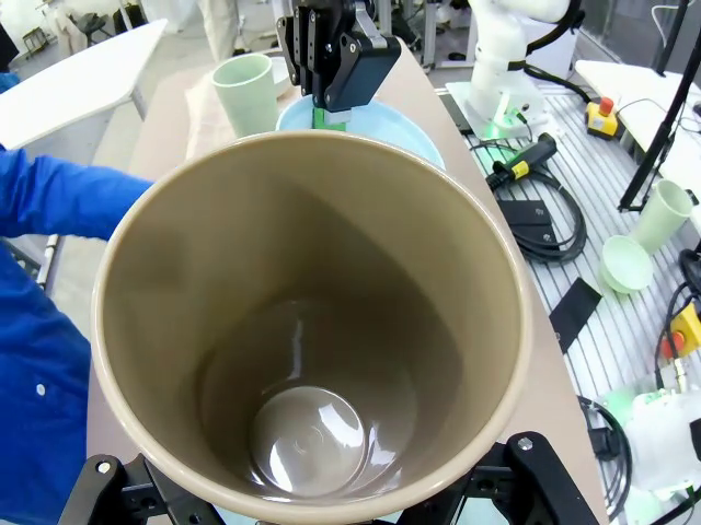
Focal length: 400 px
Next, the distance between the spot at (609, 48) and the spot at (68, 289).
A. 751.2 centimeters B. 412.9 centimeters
B
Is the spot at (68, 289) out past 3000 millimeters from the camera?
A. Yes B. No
B
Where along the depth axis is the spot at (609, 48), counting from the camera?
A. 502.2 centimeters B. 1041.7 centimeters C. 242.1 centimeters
C
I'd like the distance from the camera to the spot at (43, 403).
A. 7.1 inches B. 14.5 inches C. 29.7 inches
B
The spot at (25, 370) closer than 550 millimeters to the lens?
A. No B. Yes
B
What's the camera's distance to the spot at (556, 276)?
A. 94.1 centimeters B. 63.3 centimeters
B
